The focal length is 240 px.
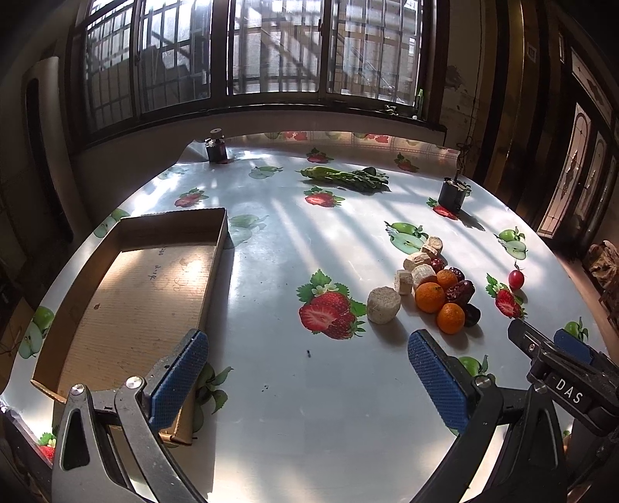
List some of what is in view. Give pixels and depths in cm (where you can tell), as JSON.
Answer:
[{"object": "dark cup", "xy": [453, 195], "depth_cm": 42.1}, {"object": "cherry tomato", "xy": [517, 279]}, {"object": "open cardboard box", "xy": [135, 290], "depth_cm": 23.7}, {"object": "small dark jar", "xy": [217, 149], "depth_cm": 58.3}]

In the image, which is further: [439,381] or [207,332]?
[207,332]

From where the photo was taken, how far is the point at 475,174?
117.9 cm

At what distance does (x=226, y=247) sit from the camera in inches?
12.29

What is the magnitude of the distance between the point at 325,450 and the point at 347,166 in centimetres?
60.8

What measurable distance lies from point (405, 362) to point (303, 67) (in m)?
1.48

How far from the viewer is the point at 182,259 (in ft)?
0.94

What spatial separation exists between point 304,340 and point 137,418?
0.583 feet

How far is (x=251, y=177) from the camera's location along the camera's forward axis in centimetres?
50.5

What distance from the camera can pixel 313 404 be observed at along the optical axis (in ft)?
0.55

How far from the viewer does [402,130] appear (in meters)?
1.14

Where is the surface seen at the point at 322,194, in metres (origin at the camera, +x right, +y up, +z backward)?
(0.027, 0.128, -0.447)

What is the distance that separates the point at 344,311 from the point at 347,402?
0.10 m

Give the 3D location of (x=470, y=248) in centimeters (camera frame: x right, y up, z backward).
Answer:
(27.7, 2.1, -33.9)

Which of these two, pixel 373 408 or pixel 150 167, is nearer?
pixel 373 408

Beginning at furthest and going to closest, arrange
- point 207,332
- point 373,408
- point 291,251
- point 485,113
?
1. point 485,113
2. point 291,251
3. point 207,332
4. point 373,408

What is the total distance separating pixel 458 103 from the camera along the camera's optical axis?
99.7cm

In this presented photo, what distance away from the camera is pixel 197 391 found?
0.16 metres
